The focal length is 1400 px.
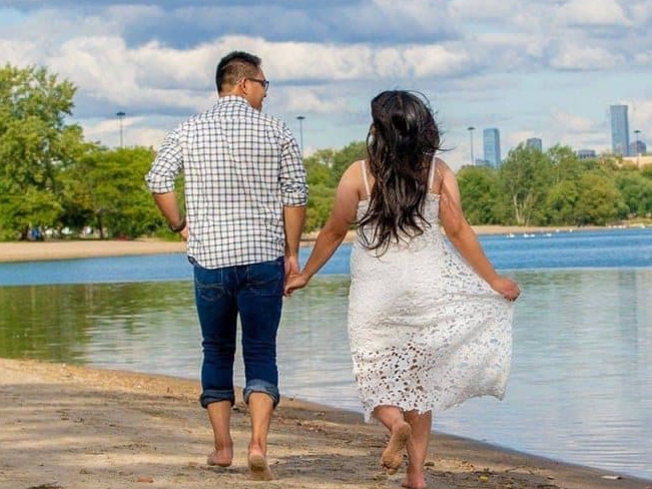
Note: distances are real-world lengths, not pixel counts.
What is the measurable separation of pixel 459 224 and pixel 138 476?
1917 millimetres

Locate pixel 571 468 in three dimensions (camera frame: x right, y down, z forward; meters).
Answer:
(1.55, 1.41, 8.84)

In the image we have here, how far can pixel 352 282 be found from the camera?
645 cm

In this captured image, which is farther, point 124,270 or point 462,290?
point 124,270

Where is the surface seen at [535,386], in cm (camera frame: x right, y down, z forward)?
(202, 136, 1349)

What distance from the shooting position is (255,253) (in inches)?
257

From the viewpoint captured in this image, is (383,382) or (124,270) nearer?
(383,382)

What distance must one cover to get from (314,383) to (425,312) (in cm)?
825

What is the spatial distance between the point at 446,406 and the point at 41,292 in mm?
36244

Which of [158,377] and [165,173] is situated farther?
[158,377]

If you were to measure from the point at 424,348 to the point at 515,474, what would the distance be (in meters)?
2.19

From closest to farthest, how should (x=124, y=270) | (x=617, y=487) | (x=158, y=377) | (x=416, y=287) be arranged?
(x=416, y=287)
(x=617, y=487)
(x=158, y=377)
(x=124, y=270)

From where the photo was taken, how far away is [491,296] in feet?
20.9

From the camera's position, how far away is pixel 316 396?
13314mm

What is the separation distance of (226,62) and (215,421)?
5.76 ft

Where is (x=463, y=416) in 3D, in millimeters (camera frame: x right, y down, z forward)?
(1132, 1417, 11556)

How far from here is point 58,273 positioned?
200 ft

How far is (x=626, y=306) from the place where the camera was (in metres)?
25.9

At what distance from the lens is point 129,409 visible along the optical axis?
33.5 ft

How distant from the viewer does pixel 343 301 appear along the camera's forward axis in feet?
98.0

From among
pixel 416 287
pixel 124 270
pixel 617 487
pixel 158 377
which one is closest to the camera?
pixel 416 287

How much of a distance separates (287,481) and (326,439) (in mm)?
2795

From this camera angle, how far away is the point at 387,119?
624 cm
